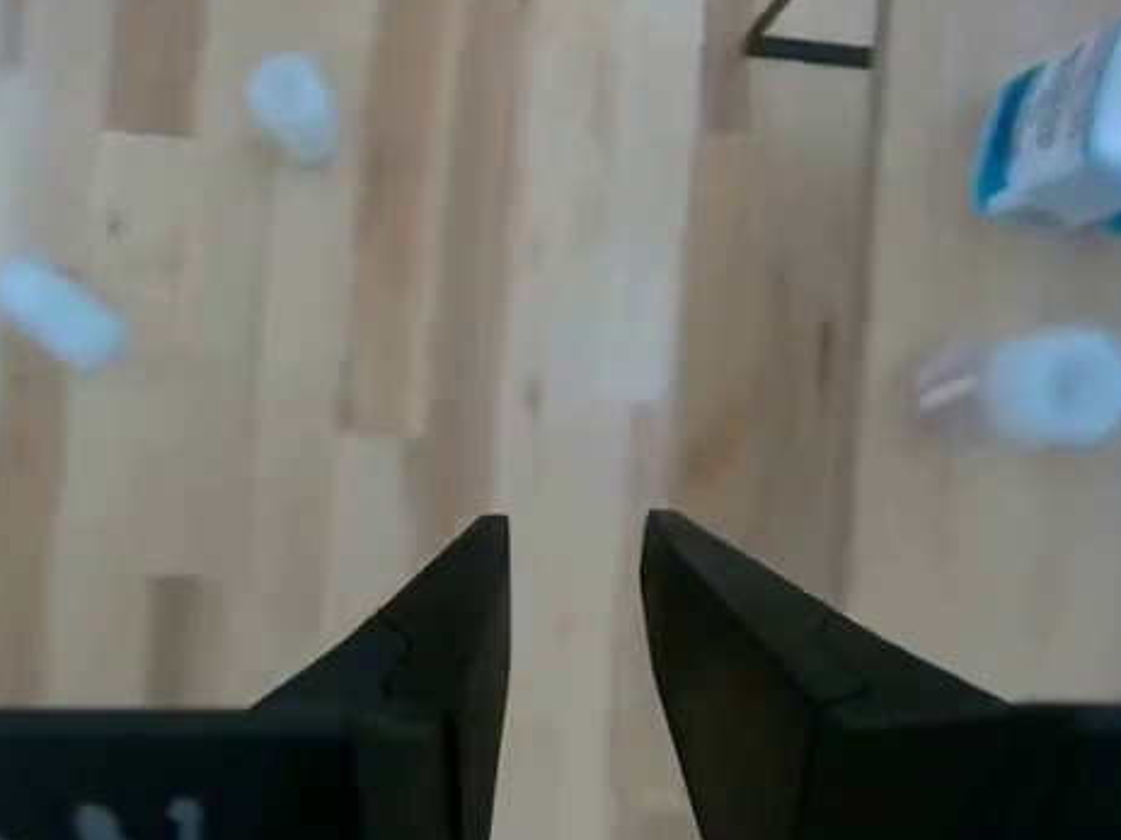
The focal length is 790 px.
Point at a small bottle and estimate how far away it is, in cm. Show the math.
Pixel: (1035, 393)
Endpoints: (1025, 337), (1025, 446)
Size in pixels = 446 − 337 = 109 px
True size ≈ 3.1 cm
Depth = focal length × true size / size in pixels = 790 × 3.1 / 109 = 22.5 cm
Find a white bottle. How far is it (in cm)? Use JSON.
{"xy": [1119, 119], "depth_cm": 21.3}
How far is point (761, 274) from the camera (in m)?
0.418
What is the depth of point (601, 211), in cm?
41.5
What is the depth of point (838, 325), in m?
0.420
